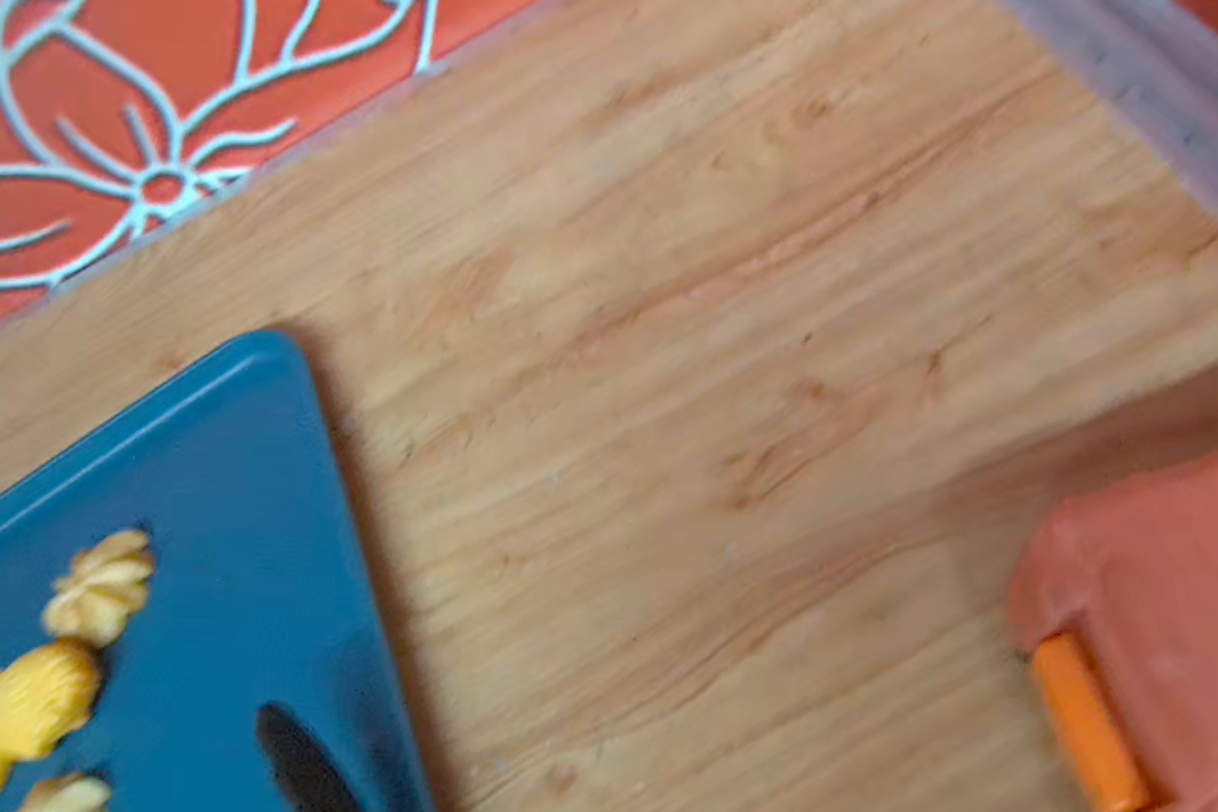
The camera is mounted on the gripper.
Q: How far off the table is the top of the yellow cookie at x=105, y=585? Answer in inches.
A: 0.8in.
